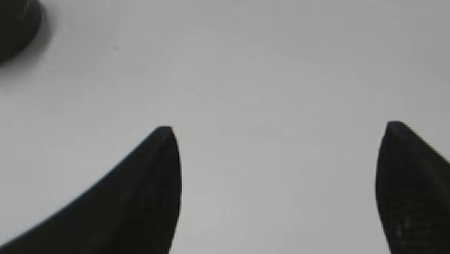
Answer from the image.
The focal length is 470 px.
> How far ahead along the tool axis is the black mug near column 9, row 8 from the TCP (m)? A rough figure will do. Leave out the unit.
0.27
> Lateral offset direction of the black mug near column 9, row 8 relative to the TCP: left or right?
left
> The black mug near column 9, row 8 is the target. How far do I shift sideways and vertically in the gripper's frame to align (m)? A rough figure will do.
left: 0.21 and down: 0.04
